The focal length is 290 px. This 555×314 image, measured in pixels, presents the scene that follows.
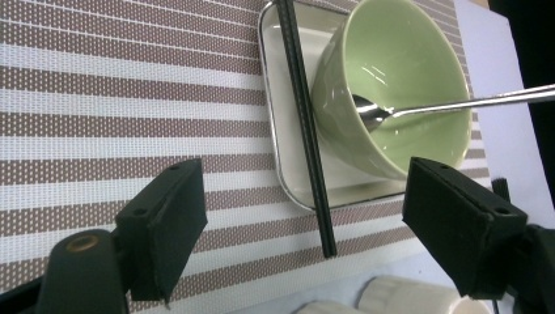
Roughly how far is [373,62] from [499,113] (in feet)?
0.89

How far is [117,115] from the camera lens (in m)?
0.15

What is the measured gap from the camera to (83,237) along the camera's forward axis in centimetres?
6.3

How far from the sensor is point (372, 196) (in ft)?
0.72

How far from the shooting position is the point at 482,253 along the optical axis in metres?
0.07

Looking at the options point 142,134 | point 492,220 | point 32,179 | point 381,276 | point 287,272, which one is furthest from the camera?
point 381,276

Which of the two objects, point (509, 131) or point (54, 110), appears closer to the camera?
point (54, 110)

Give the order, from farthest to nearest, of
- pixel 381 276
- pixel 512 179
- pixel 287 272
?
pixel 512 179
pixel 381 276
pixel 287 272

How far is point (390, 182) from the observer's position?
24.2cm

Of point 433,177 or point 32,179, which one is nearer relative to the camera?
point 433,177

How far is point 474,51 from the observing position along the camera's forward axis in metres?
0.37

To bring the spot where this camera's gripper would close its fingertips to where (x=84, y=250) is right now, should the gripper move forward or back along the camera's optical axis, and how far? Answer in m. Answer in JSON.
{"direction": "back", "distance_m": 0.055}

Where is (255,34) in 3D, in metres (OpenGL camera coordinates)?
(-0.016, 0.089, -0.206)

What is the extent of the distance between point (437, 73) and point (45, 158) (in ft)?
0.84

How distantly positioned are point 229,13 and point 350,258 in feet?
0.65

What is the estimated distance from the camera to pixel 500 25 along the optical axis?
0.43m

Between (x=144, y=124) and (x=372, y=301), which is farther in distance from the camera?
(x=372, y=301)

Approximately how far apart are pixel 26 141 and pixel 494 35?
1.772ft

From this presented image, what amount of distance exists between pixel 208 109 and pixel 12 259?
0.389 ft

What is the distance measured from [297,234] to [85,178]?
0.13 metres

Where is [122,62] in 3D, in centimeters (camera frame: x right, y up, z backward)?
(-8.8, 5.4, -15.9)

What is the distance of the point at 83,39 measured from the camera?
151 millimetres

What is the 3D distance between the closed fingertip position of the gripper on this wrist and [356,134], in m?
0.06

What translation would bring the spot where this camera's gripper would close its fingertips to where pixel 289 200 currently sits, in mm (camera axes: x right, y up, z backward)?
(-1, -23, -84)

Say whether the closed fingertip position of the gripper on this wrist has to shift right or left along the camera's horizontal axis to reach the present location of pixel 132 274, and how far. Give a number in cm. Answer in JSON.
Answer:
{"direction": "left", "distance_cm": 4.3}

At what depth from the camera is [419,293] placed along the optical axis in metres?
0.18

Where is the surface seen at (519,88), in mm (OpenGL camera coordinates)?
(361, 103, -422)
